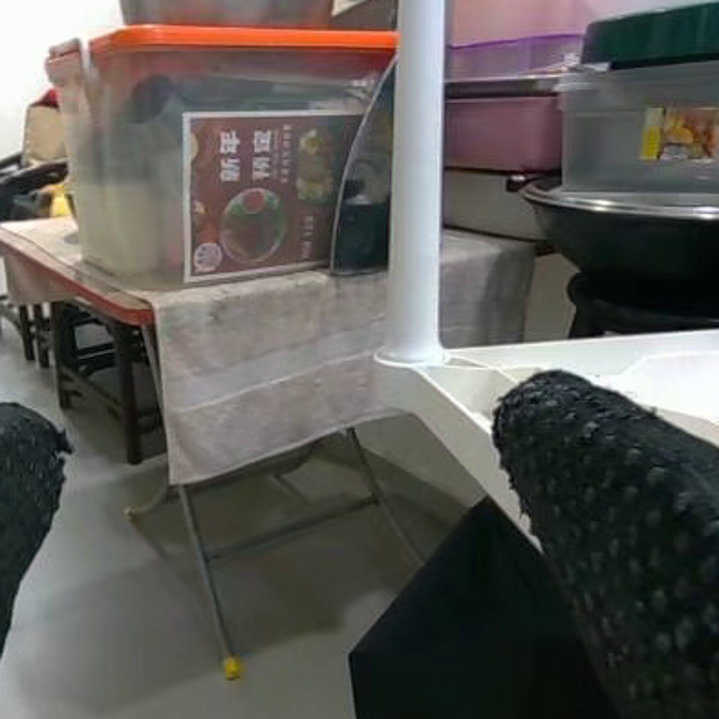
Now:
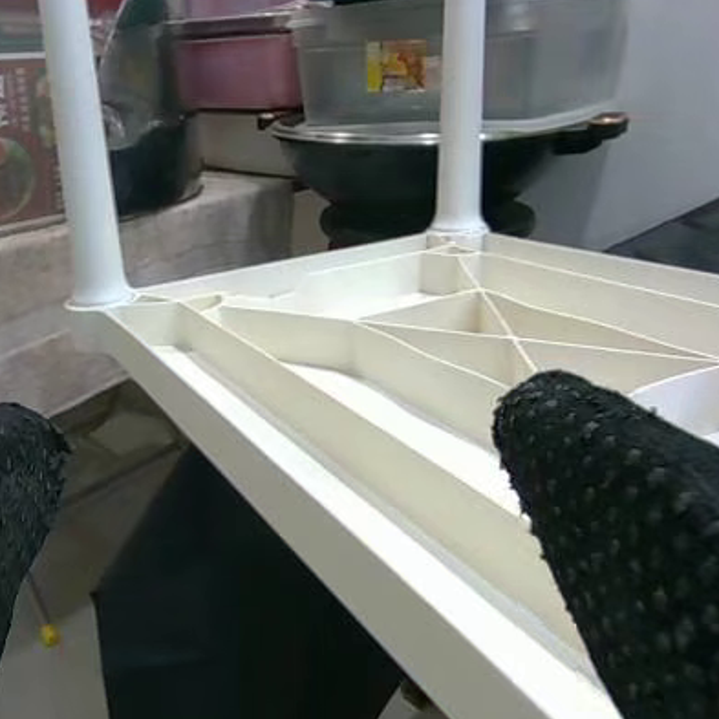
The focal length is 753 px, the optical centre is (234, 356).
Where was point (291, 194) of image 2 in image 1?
[533, 258]
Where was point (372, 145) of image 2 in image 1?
[643, 216]
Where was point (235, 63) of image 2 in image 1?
[487, 124]
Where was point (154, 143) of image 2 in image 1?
hidden
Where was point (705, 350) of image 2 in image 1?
out of view
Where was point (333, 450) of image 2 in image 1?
hidden
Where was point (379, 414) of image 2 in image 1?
hidden
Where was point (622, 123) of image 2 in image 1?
out of view
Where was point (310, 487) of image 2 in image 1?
hidden
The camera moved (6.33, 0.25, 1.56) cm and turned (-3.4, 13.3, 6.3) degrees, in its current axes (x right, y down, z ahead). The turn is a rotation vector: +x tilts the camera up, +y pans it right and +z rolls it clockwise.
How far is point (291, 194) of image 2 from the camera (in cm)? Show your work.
Match in image 1: (533, 258)
Lens distortion: small
With the camera's turn undone = (533, 258) rotated by (3.4, -13.3, -6.3) degrees = (333, 198)
Disparity in x = 333 - 291 = 42 px
Pixels from centre = 333 - 234 = 99 px
Depth = (focal length * move right - pixels from centre * move ahead) / disparity = (753 * 6.33 - 99 * 1.56) / 42 = (4766.49 - 154.44) / 42 = 4612.05 / 42 = 109.8 cm
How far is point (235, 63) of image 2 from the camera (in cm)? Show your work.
Match in image 1: (487, 124)
Lens distortion: small
With the camera's turn undone = (487, 124) rotated by (3.4, -13.3, -6.3) degrees = (279, 69)
Disparity in x = 279 - 235 = 44 px
Pixels from centre = 279 - 234 = 45 px
Depth = (focal length * move right - pixels from centre * move ahead) / disparity = (753 * 6.33 - 45 * 1.56) / 44 = (4766.49 - 70.2) / 44 = 4696.29 / 44 = 106.7 cm
